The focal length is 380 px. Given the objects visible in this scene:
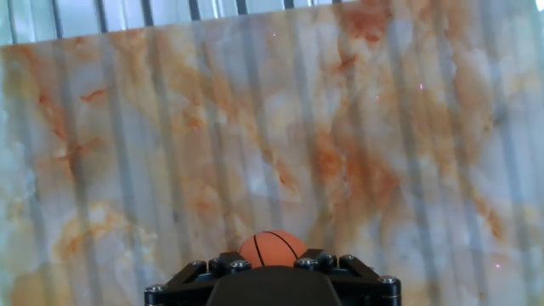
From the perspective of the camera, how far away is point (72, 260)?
32.8 cm

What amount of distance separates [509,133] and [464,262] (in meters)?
0.114

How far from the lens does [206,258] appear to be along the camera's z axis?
32.5 centimetres

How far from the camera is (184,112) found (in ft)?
1.070

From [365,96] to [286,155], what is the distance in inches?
3.30

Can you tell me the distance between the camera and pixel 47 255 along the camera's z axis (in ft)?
1.076

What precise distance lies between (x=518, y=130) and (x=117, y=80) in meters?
0.340

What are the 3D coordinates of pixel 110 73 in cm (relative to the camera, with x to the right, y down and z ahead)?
(-14.0, -7.2, 32.8)

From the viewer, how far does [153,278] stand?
0.326 m

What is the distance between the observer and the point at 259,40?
0.326 m

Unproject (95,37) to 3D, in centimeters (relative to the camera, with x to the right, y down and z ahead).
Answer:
(-15.3, -10.3, 32.8)

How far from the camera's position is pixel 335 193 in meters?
0.324

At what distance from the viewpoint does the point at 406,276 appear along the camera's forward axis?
0.322m

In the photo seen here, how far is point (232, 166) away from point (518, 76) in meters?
0.250

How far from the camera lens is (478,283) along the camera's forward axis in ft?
1.053

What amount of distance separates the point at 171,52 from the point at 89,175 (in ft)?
0.412

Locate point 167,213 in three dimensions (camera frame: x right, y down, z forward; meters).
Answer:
(-0.092, 0.047, 0.326)

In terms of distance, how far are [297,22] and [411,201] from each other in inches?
7.03
